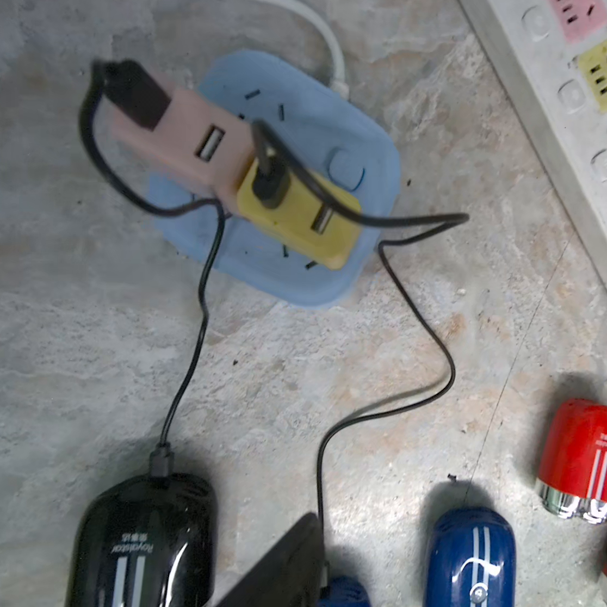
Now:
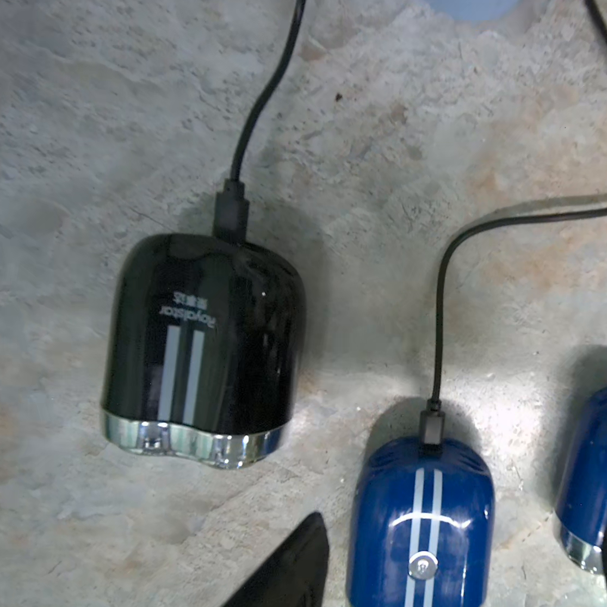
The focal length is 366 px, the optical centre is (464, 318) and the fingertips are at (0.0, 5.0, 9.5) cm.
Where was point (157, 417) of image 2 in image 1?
out of view
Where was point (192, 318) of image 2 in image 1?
[136, 549]
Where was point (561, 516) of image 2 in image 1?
out of view
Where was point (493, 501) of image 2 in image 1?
out of view
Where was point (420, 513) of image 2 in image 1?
out of view
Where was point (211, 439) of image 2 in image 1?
out of view
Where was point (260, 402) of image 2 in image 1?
[189, 594]
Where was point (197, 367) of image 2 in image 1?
[140, 582]
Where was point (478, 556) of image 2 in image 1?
out of view
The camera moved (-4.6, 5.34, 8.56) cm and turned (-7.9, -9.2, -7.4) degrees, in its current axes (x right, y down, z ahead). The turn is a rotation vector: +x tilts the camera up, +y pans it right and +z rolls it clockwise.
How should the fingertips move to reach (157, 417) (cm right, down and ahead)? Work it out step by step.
Match in image 1: out of view, so can't triangulate
Depth ≈ 11.0 cm
Right of the camera ≈ -9.2 cm
Down from the camera ≈ 2.8 cm
Offset = (right, down, depth) - fingertips = (-9.2, 2.8, 11.0) - (0.0, 5.0, 9.5) = (-9.2, -2.2, 1.5) cm
Is that point where the fingertips would close? no
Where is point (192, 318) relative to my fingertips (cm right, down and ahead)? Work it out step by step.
Match in image 1: (136, 549)
Lens distortion: small, but non-square pixels can throw off triangulation
Depth ≈ 10.8 cm
Right of the camera = (x - centre x) * depth / focal length = (192 - 464) * 10.8 / 366 = -8.0 cm
Down from the camera = (y - centre y) * depth / focal length = (318 - 318) * 10.8 / 366 = 0.0 cm
Offset = (right, down, depth) - fingertips = (-8.0, 0.0, 10.8) - (0.0, 5.0, 9.5) = (-8.0, -5.0, 1.3) cm
Is that point where the fingertips would close? no
